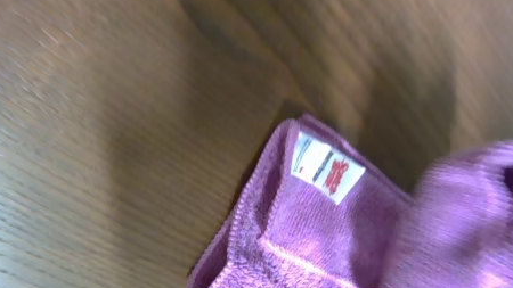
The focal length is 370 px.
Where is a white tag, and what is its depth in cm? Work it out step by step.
Position in the image: (324, 167)
Opposite edges: (310, 184), (334, 149)
Span in pixels = √((334 − 310)² + (184 − 149)²) = 42 px
Physical span ≈ 2.3 cm
Distance from the camera = focal length × physical span / span in pixels = 370 × 2.3 / 42 = 20.3 cm
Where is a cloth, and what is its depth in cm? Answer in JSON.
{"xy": [473, 254], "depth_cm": 12.5}
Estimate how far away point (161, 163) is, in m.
0.17
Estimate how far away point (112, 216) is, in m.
0.16
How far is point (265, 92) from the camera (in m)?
0.19
